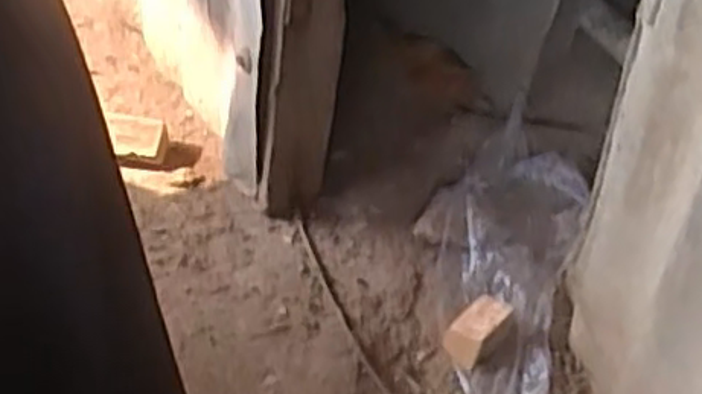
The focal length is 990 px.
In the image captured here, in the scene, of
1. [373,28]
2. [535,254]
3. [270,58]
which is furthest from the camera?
[373,28]

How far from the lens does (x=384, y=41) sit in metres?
0.82

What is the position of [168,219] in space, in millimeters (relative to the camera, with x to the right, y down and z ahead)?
(-138, 17, 748)

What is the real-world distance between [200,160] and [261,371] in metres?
0.20

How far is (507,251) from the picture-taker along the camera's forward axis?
731 mm

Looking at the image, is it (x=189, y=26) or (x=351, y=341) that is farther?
(x=189, y=26)

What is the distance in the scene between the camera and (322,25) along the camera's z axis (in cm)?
60.5

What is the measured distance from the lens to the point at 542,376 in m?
0.69

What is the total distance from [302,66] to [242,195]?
0.526ft

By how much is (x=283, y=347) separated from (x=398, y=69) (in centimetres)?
27.0

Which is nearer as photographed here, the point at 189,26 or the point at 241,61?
the point at 241,61

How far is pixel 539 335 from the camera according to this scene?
27.71 inches

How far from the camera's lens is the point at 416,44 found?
2.706 feet

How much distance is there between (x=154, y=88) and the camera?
818 millimetres

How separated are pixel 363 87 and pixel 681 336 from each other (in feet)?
1.26

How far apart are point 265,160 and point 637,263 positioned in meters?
0.28

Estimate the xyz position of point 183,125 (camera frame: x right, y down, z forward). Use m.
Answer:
(-0.137, -0.058, 0.805)

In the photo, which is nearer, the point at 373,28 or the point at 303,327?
the point at 303,327

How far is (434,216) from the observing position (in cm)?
75.3

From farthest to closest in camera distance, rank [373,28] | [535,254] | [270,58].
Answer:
[373,28] > [535,254] > [270,58]

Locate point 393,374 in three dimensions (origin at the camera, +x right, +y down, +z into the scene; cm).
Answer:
(2.9, 12.3, 68.3)

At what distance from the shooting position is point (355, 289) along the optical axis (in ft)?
2.35

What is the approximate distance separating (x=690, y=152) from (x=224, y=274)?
0.34 meters
